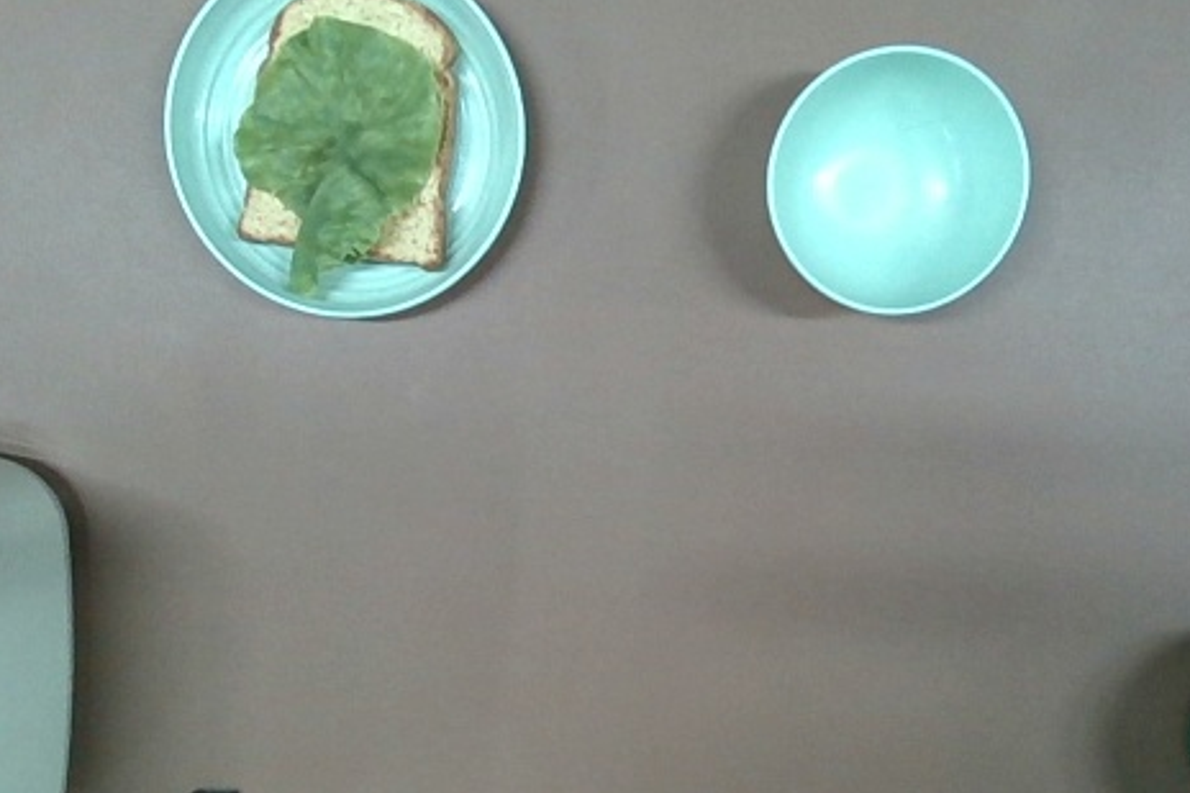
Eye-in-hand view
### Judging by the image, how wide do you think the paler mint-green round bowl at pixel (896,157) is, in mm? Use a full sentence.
The span of the paler mint-green round bowl at pixel (896,157) from edge to edge is 134 mm.

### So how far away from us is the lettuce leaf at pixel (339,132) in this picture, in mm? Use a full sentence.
The image puts the lettuce leaf at pixel (339,132) at a depth of 537 mm.

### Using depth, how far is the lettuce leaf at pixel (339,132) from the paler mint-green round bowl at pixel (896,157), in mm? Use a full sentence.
The paler mint-green round bowl at pixel (896,157) lies at a distance from the lettuce leaf at pixel (339,132) of about 306 mm.

